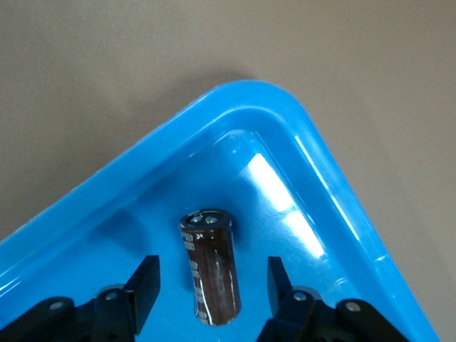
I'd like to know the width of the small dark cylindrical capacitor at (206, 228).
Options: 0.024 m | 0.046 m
0.024 m
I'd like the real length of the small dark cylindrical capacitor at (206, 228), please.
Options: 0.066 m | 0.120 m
0.066 m
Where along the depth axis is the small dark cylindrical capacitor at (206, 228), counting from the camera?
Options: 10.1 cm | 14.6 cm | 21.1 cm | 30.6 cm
14.6 cm
